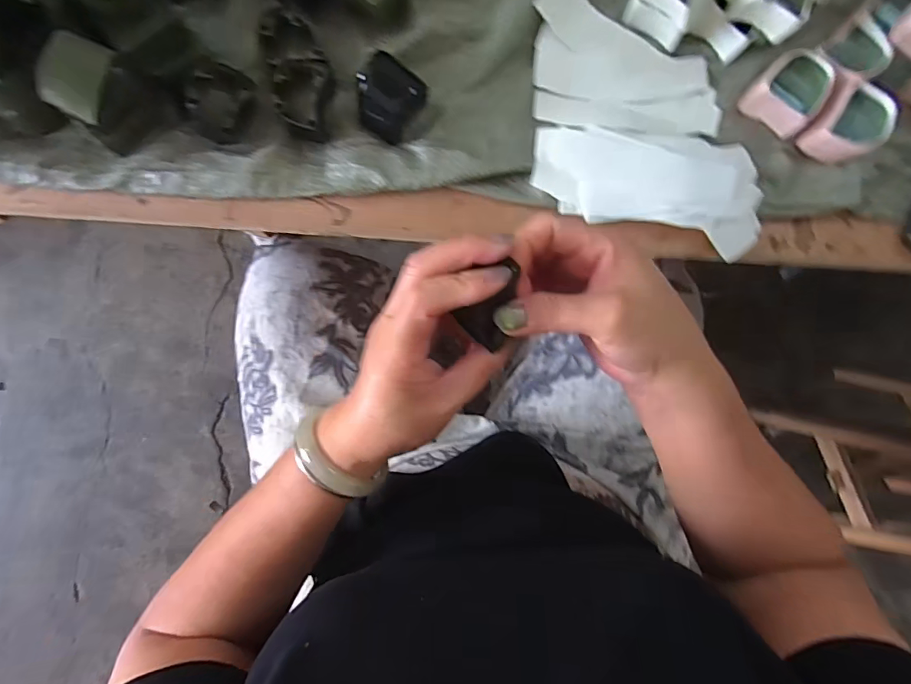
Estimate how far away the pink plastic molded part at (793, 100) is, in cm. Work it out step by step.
Endpoints: (822, 55), (763, 124)
Actual span ≈ 7.0 cm
Span in the image = √((822 − 763)² + (124 − 55)²) = 91 px
Focal length ≈ 470 px
Depth = focal length × actual span ÷ span in the image = 470 × 7.0 ÷ 91 = 36.2 cm
